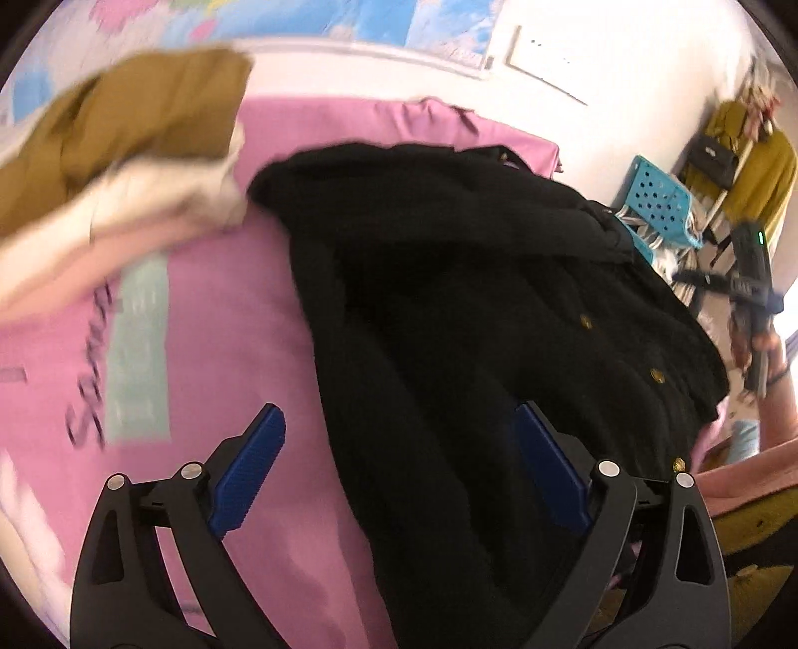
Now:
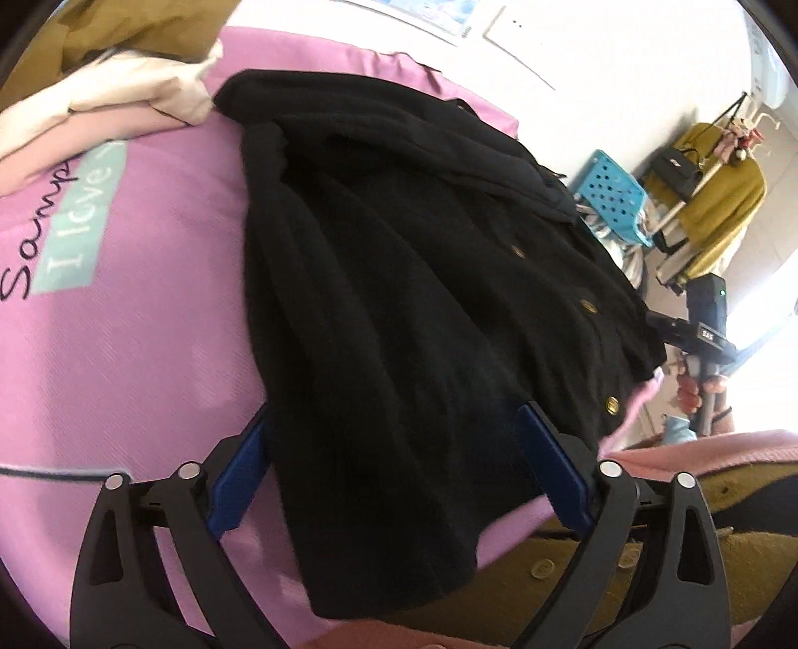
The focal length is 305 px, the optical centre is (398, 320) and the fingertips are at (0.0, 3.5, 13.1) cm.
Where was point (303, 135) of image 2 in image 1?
[355, 248]
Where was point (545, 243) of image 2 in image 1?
[612, 305]
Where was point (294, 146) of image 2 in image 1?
[350, 259]
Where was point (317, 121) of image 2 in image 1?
[367, 229]
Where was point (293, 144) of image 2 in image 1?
[347, 257]
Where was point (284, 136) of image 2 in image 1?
[336, 257]
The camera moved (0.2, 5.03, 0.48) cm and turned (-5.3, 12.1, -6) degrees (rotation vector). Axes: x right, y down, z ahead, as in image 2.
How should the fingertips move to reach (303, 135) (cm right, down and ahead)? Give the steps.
Match in image 1: (355, 248)
Lens distortion: too large to triangulate
Estimated depth ≈ 16.2 cm
Right of the camera ≈ -6.1 cm
Down from the camera ≈ -11.9 cm
From the fingertips = (right, down, depth) - fingertips = (-6.1, -11.9, 16.2) - (0.0, 3.5, 13.1) = (-6.1, -15.4, 3.1) cm
Would the fingertips close on that exact spot? no
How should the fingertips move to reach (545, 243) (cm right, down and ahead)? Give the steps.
Match in image 1: (612, 305)
Lens distortion: too large to triangulate
Estimated depth ≈ 25.0 cm
Right of the camera ≈ 13.5 cm
Down from the camera ≈ -7.1 cm
From the fingertips = (right, down, depth) - fingertips = (13.5, -7.1, 25.0) - (0.0, 3.5, 13.1) = (13.5, -10.6, 11.9) cm
Would the fingertips close on that exact spot? no
